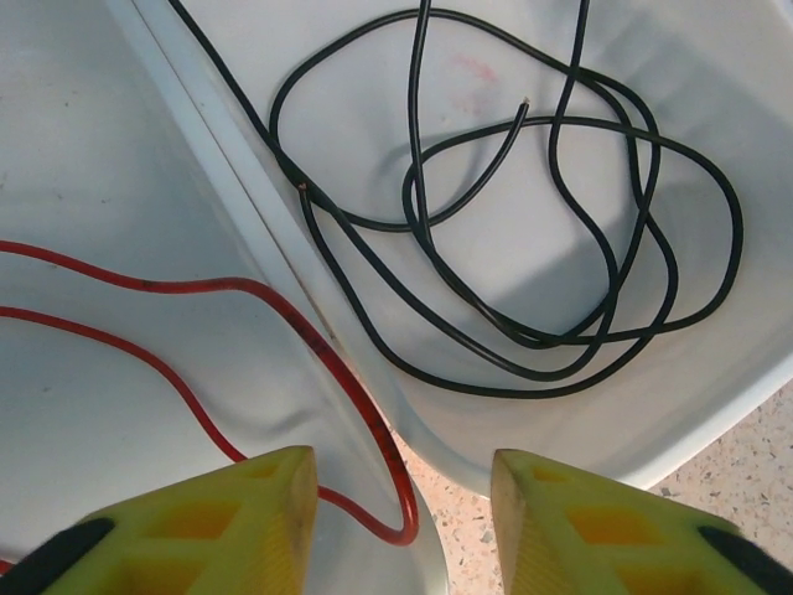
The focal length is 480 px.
depth of the white bin near (709, 62):
16.3 cm.
the white bin near (709, 62) vertical displacement from gripper boresight, wrist camera:
7.0 cm up.
sideways offset of the white bin near (709, 62) from fingertips:
10.4 cm to the right.
